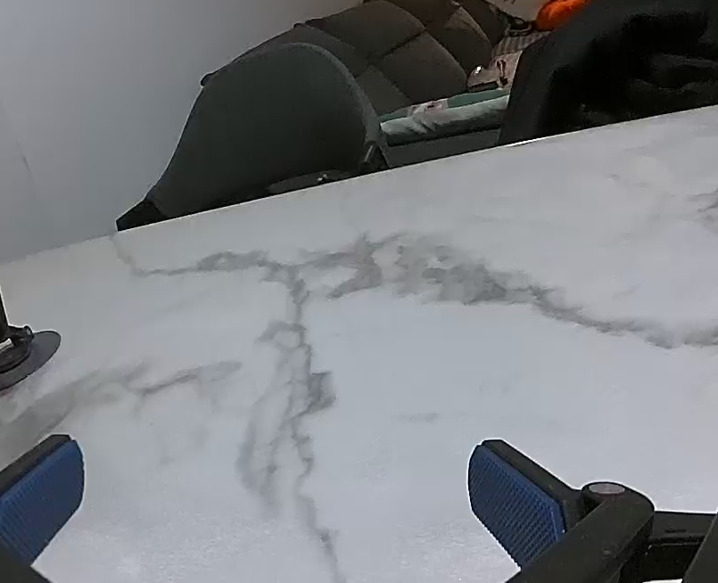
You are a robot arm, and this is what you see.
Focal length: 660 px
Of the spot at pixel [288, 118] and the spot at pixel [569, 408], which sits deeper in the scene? That would be the spot at pixel [288, 118].
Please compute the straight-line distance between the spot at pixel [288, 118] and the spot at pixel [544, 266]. They're about 3.1 feet apart.
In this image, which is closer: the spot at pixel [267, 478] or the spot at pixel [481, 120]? That would be the spot at pixel [267, 478].
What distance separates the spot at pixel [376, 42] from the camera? That's 6.5 feet.
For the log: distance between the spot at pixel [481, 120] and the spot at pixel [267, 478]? Roughly 3.6 feet in a straight line.
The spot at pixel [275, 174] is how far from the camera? 4.1 feet, roughly.
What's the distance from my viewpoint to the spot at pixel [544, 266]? Its depth is about 1.1 feet.
